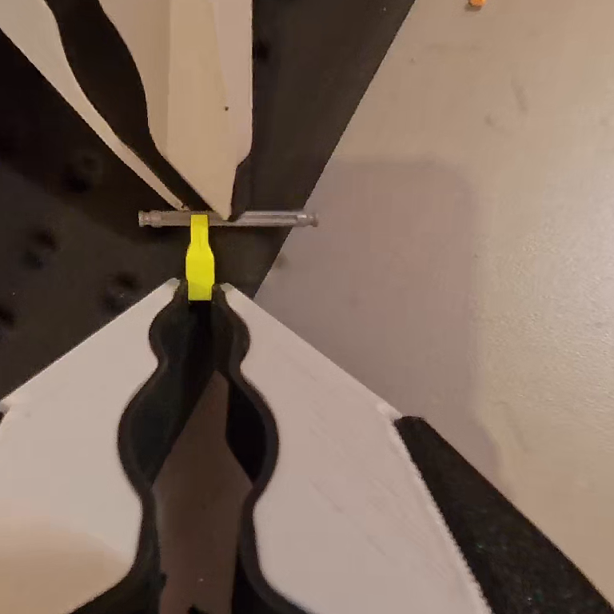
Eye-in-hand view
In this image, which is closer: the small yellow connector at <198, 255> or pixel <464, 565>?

pixel <464, 565>

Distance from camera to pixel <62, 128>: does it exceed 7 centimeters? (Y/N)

Y

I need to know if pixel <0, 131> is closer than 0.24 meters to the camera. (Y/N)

Y

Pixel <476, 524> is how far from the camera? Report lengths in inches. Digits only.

3.2

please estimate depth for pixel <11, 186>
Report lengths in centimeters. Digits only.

15.6

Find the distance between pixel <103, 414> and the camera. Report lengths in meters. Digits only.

0.089

